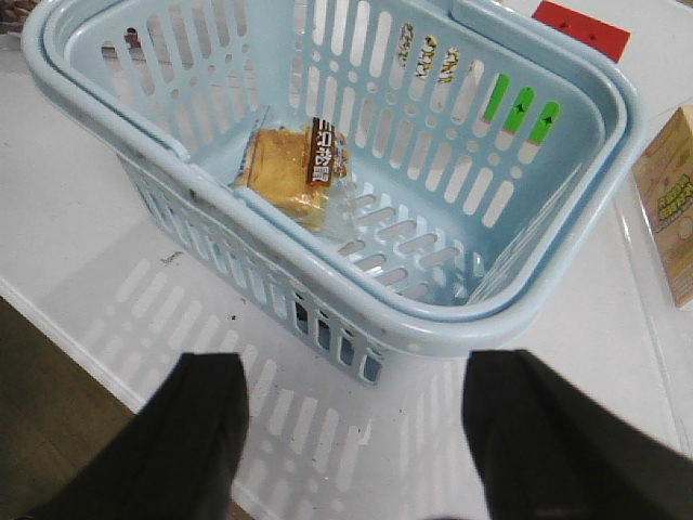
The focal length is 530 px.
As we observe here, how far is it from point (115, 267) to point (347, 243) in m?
0.186

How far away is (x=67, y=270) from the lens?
1.375 feet

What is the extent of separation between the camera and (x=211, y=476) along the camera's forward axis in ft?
0.274

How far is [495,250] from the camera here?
1.441 ft

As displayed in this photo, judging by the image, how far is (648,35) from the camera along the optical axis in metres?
0.660

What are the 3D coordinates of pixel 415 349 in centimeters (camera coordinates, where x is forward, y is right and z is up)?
(22.2, 3.0, -4.3)

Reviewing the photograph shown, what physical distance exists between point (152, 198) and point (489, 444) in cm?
33.8

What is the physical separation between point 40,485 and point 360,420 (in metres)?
0.929

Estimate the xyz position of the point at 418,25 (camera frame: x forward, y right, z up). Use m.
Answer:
(0.366, 0.052, 0.151)

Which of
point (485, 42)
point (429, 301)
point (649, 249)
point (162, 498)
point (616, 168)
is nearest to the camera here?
point (162, 498)

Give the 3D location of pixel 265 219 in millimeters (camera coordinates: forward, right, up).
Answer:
(244, -35, 13)

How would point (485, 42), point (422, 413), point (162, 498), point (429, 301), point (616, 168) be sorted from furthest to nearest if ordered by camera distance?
point (429, 301), point (422, 413), point (485, 42), point (616, 168), point (162, 498)

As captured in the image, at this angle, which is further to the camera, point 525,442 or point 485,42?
point 485,42

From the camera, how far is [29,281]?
0.411 meters

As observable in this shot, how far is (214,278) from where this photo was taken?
0.426 meters

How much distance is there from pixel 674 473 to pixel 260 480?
0.322 metres

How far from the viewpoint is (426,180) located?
452mm

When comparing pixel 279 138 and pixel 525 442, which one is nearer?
pixel 525 442

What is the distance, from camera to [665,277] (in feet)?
1.526

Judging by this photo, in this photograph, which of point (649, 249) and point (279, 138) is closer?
point (279, 138)

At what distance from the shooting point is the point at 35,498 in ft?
3.304

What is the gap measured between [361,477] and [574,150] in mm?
254

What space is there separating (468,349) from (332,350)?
0.155 meters
